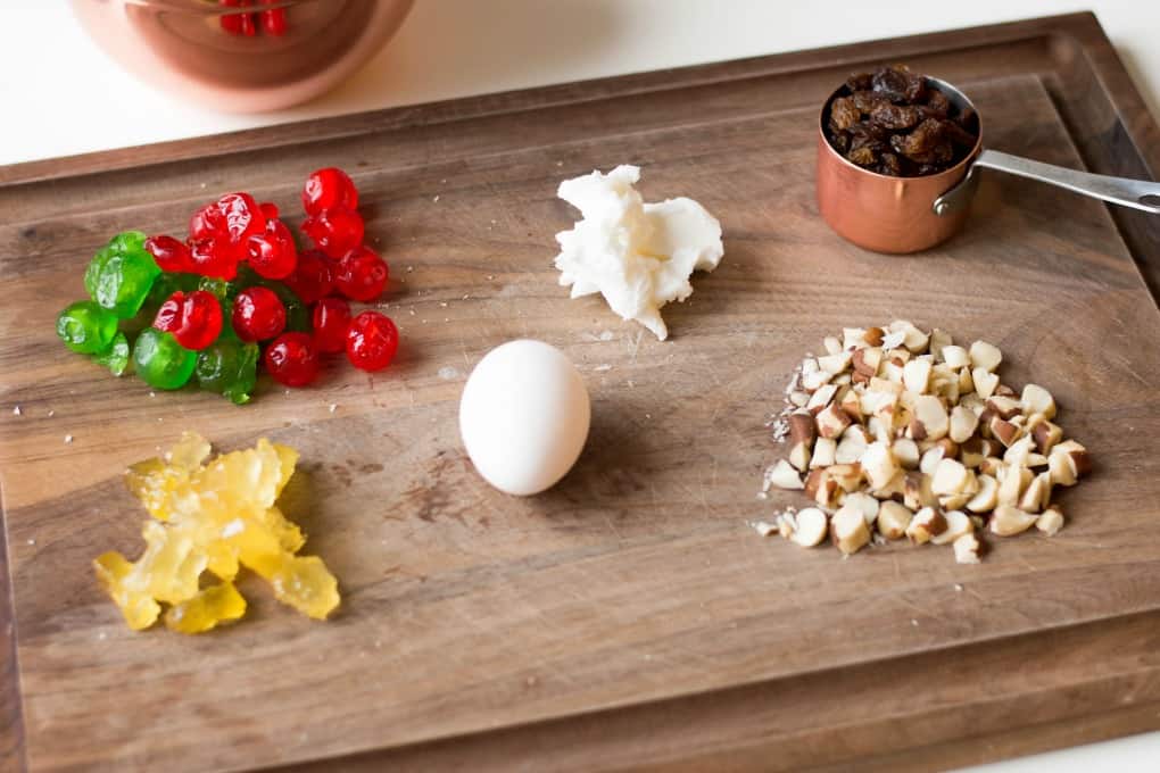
Prompt: How far should the jaws open to grab the copper bowl at (888, 196)?
Response: About 65 millimetres

Prompt: will need to grip the white egg, how wide is it
Response: About 44 millimetres

Prompt: Quick check: width of the green candied cherry at (122, 275)?
Response: About 24 millimetres

Prompt: How much does the red candied cherry at (229, 219) measure along its longest side?
Response: About 27 millimetres

Prompt: With the gripper opened to 40 millimetres, will the red candied cherry at (229, 219) fit between the fingers?
Response: Yep

Prompt: How long is the pile of chopped nuts from one end to the other?
Response: About 109 millimetres

Prompt: What gripper opening do I need for the candied pineapple?
Response: About 68 millimetres

Prompt: Camera distance of the candied pineapple?
Response: About 736 millimetres

